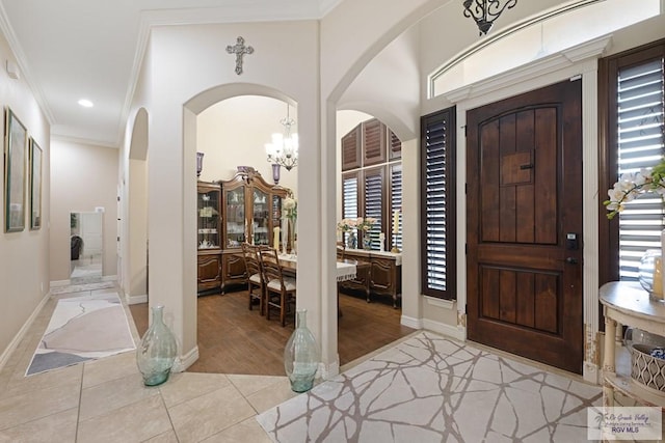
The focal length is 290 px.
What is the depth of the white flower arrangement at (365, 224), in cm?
482.0
